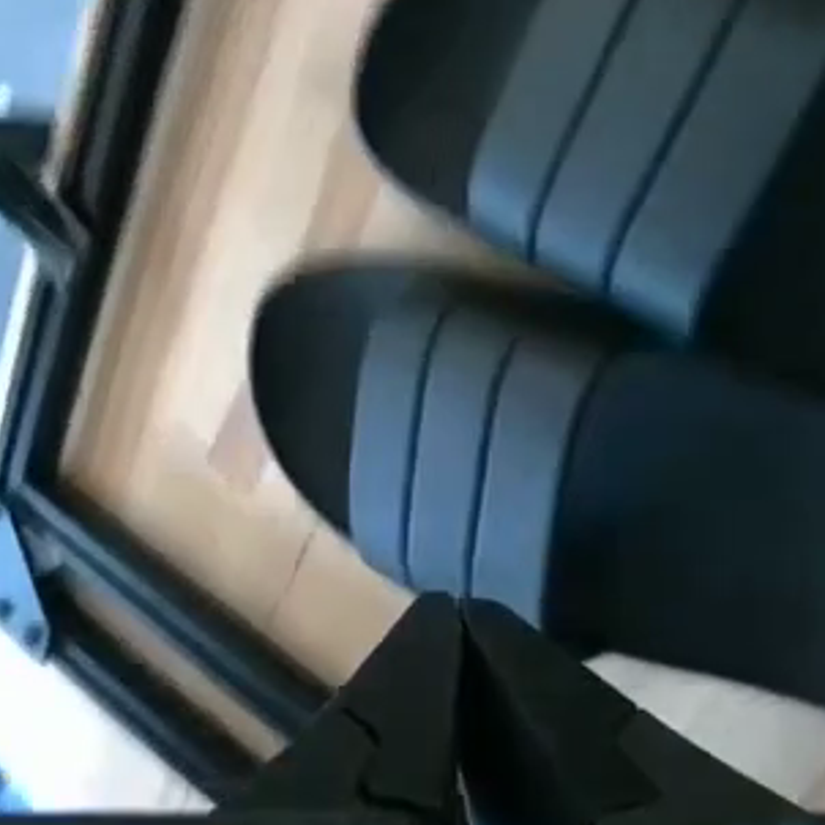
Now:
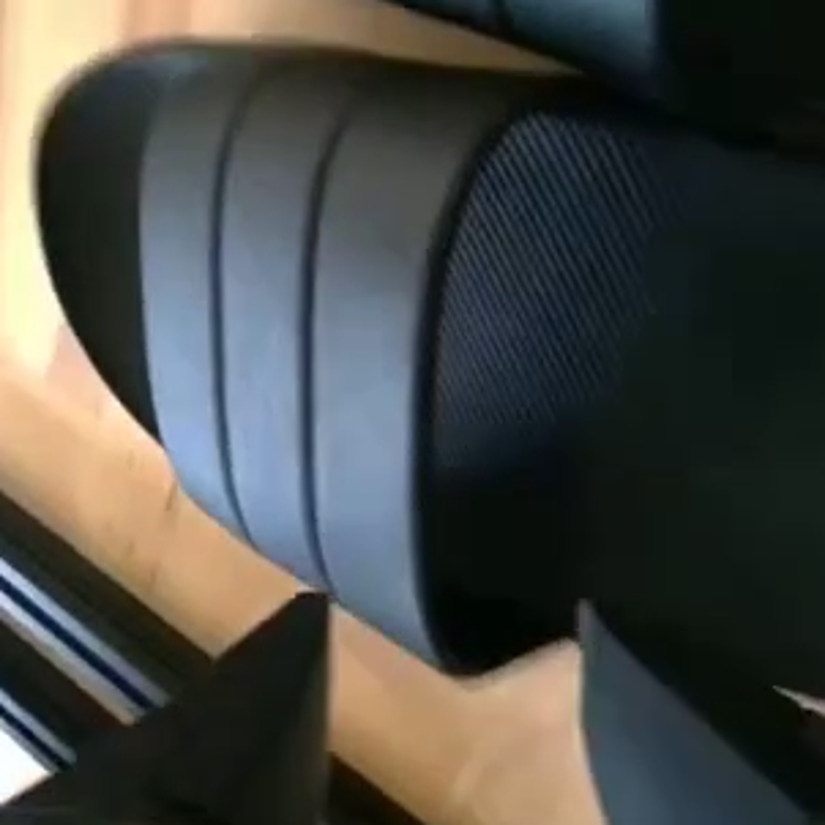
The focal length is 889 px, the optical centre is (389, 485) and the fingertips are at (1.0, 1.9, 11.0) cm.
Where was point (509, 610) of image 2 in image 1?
[586, 624]
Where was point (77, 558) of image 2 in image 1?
[210, 596]
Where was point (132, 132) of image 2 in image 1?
[348, 325]
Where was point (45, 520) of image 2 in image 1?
[185, 566]
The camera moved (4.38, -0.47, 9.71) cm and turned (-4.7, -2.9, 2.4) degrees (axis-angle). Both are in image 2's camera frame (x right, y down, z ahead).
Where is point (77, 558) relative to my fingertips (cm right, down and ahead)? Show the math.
In image 1: (210, 596)
Lens distortion: small
Without the rotation = (210, 596) rotated by (4.7, 2.9, -2.4) degrees = (261, 528)
Disparity in x = 261 - 77 = 184 px
Pixels from centre = 261 - 389 = -128 px
Depth = (focal length · move right - pixels from centre · move ahead) / disparity = (889 · 4.38 - (-128) · 9.71) / 184 = (3893.82 - (-1242.88)) / 184 = 5136.7 / 184 = 27.9 cm
Right of the camera = (x - centre x) · depth / focal length = (77 - 389) · 27.9 / 889 = -9.8 cm
Down from the camera = (y - centre y) · depth / focal length = (558 - 485) · 27.9 / 889 = 2.3 cm
Offset = (right, down, depth) - fingertips = (-9.8, 2.3, 27.9) - (1.0, 1.9, 11.0) = (-10.8, 0.4, 16.9) cm
Is that point where the fingertips would close? no
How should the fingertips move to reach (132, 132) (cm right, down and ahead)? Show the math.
In image 1: (348, 325)
Lens distortion: small
Without the rotation = (348, 325) rotated by (4.7, 2.9, -2.4) degrees = (384, 250)
Disparity in x = 384 - 132 = 252 px
Pixels from centre = 384 - 389 = -5 px
Depth = (focal length · move right - pixels from centre · move ahead) / disparity = (889 · 4.38 - (-5) · 9.71) / 252 = (3893.82 - (-48.55)) / 252 = 3942.37 / 252 = 15.6 cm
Right of the camera = (x - centre x) · depth / focal length = (132 - 389) · 15.6 / 889 = -4.5 cm
Down from the camera = (y - centre y) · depth / focal length = (132 - 485) · 15.6 / 889 = -6.2 cm
Offset = (right, down, depth) - fingertips = (-4.5, -6.2, 15.6) - (1.0, 1.9, 11.0) = (-5.5, -8.1, 4.6) cm
Is that point where the fingertips would close? no
